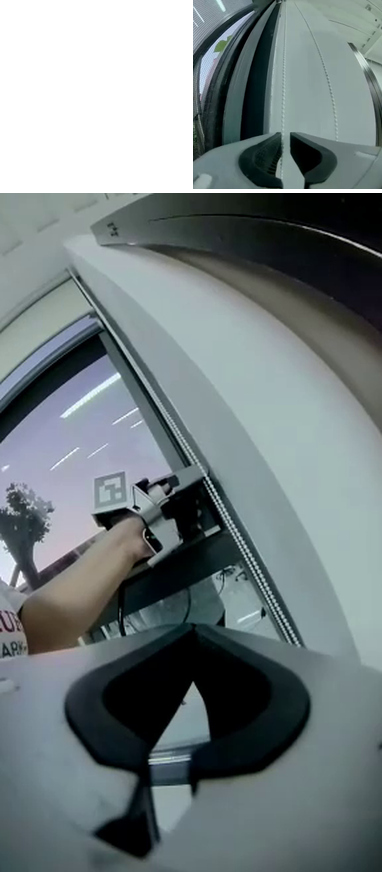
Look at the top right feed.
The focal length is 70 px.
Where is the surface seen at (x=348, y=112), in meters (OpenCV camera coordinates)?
(0.135, 0.037, 0.136)

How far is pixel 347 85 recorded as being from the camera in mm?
150

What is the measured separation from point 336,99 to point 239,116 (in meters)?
0.182

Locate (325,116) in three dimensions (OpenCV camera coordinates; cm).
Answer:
(7.5, 4.3, 13.5)

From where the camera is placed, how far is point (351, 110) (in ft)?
0.447

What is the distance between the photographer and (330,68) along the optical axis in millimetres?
161

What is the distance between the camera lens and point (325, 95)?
145 mm

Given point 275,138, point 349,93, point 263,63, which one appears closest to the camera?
point 275,138

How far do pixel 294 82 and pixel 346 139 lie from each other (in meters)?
0.171

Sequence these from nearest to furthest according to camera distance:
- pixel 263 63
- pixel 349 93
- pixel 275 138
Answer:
pixel 275 138 < pixel 263 63 < pixel 349 93

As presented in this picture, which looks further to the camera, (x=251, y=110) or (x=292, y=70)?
(x=292, y=70)

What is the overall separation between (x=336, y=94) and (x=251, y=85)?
0.166m

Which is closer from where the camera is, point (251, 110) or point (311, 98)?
point (251, 110)

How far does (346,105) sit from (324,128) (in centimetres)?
7.1

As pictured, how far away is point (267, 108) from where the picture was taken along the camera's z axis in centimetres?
10.9

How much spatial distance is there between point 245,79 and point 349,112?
20.9cm

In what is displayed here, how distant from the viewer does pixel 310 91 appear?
0.483ft

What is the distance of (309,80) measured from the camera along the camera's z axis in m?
0.154

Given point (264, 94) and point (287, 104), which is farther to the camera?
point (287, 104)

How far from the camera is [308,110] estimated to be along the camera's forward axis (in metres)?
0.138

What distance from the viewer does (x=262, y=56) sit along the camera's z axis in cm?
12.8

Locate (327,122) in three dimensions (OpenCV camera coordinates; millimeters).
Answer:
(80, 54, 133)

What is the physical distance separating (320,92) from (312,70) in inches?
2.11
